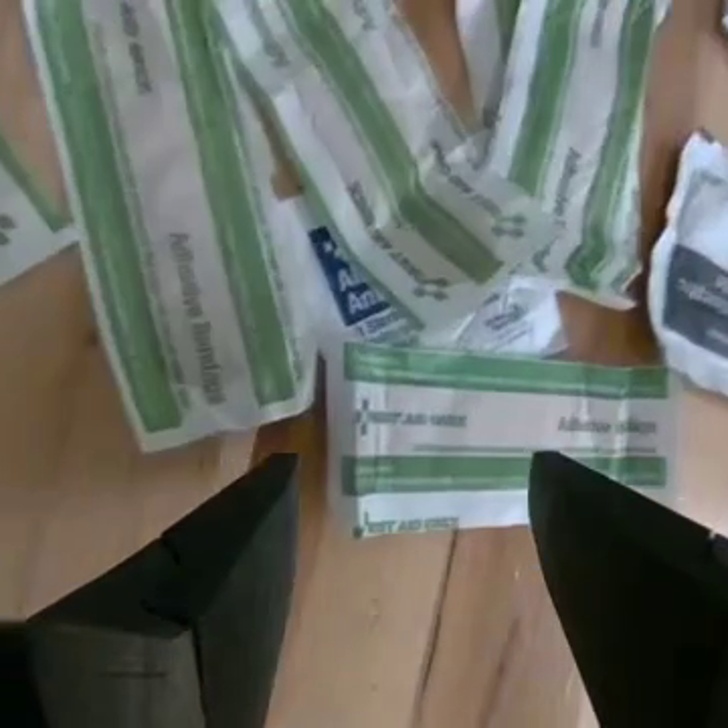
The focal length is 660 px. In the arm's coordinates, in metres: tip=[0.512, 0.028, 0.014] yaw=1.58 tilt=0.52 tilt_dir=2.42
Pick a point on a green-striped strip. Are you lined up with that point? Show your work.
Green-striped strip: at (506, 429)
Where the gripper would land: (388, 461)
Error right in the picture ~ 0.026 m
Error up in the picture ~ 0.006 m
Picture right, in the arm's axes = (cos(yaw), sin(yaw)) = (cos(1.58), sin(1.58)) = (-0.009, 1.000)
Picture up, in the arm's axes = (-sin(yaw), cos(yaw)) = (-1.000, -0.009)
Move = error right * picture right + error up * picture up = 0.026 * (-0.009, 1.000) + 0.006 * (-1.000, -0.009) = (-0.006, 0.026) m
Target = tip + move = (0.512, 0.028) + (-0.006, 0.026) = (0.506, 0.054) m
Length of the move = sqrt((-0.006)**2 + 0.026**2) = 0.027 m
Lined up (within 0.02 m)? 0.027 >= 0.02, so no
